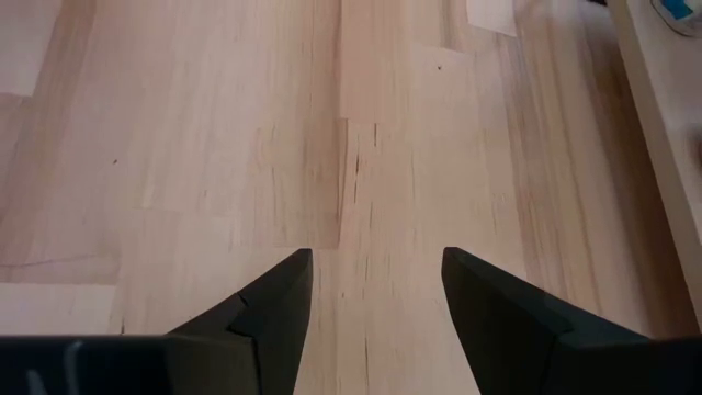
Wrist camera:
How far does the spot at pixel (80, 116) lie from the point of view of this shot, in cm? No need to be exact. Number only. 16
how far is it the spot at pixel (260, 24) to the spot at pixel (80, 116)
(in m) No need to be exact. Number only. 0.10
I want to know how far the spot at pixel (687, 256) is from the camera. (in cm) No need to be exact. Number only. 19
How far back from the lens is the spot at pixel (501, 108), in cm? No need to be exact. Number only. 24
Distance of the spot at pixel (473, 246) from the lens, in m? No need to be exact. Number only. 0.20
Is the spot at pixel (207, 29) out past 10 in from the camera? no
